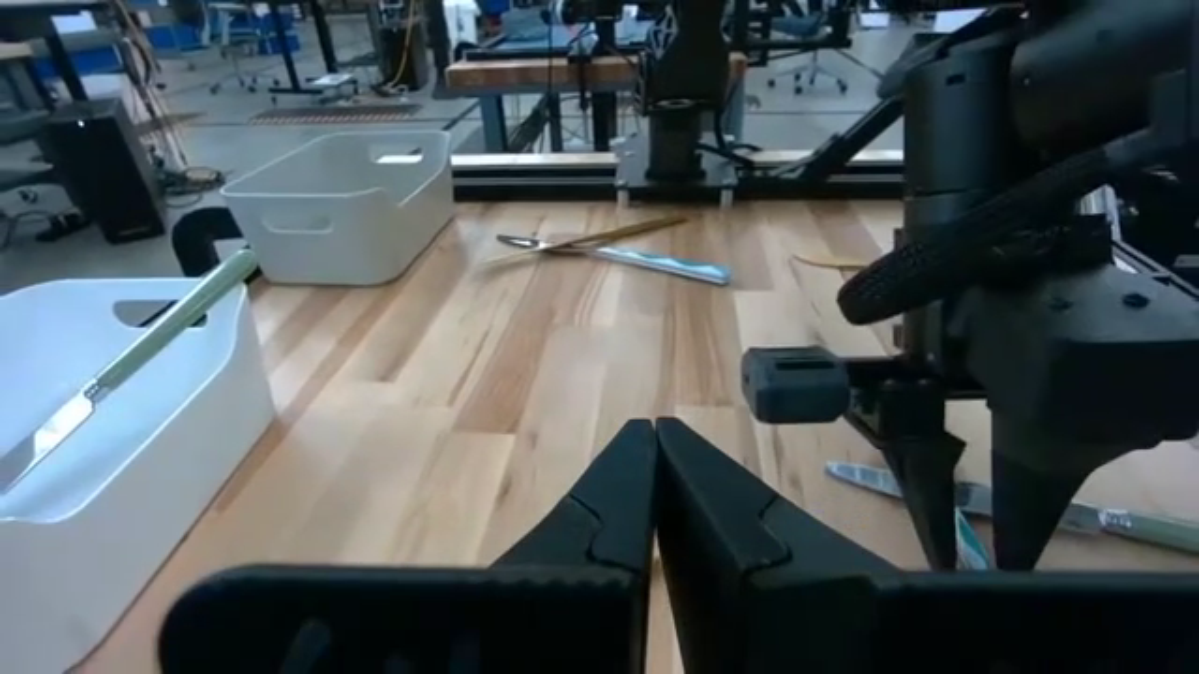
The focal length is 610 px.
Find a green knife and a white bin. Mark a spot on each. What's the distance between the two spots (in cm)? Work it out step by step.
Green knife: at (47, 431), depth ≈ 29.2 cm
White bin: at (340, 212), depth ≈ 47.6 cm
Offset across the image ≈ 15.9 cm
Depth offset = 47.6 − 29.2 = 18.4 cm
Total distance = √(offset across the image² + depth offset²) = √(15.9² + 18.4²) = 24.3 cm
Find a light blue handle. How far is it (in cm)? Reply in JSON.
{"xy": [705, 272], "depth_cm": 48.7}
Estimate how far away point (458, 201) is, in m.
0.677
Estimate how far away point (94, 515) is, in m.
0.237
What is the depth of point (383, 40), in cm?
479.9
